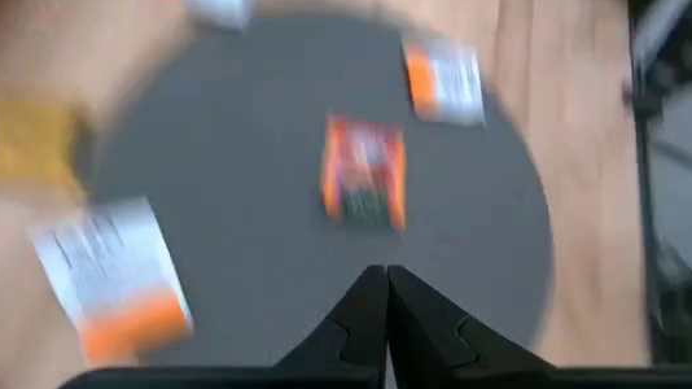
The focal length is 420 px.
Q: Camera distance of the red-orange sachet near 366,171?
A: 33.8 cm
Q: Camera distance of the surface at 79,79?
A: 30.0 cm
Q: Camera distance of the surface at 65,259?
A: 25.0 cm
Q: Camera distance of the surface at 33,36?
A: 30.1 cm
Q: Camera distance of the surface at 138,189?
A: 28.3 cm
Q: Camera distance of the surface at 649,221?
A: 43.7 cm
